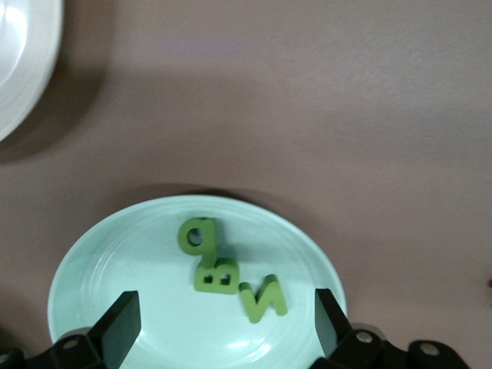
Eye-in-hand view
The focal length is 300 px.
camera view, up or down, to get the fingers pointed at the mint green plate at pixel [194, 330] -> Down.
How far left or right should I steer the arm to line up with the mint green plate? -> Left by 30 mm.
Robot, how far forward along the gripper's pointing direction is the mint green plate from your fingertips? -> 58 mm.
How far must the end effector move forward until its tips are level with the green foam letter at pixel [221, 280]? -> 42 mm.
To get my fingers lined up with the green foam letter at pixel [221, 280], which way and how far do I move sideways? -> Left by 7 mm.
